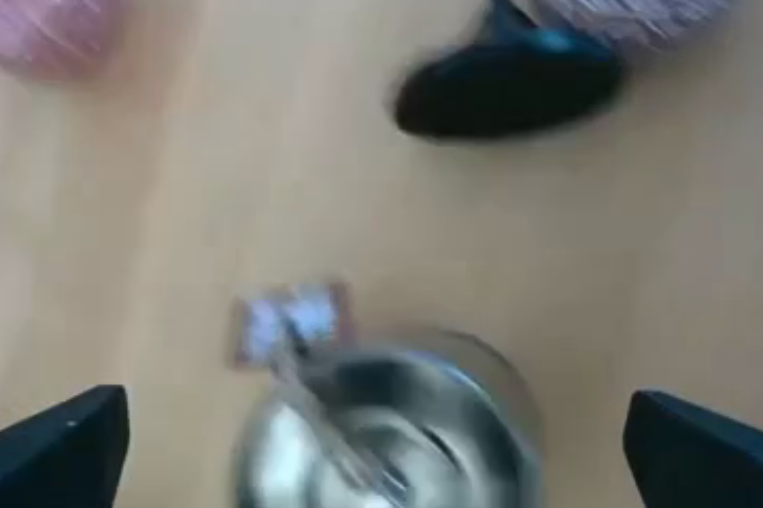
Q1. To aim straight at the shiny silver round holder seen at (383, 494), how far up or down in the end effector's frame should the gripper travel (mm)?
A1. down 44 millimeters

Q2. find the forward offset of the shiny silver round holder seen at (383, 494) from the fingertips along the approach axis
Answer in mm.
A2. 42 millimeters

Q3. Could you tell me how far to the left or right the shiny silver round holder seen at (383, 494) is from the fingers (mm)?
A3. right 7 millimeters

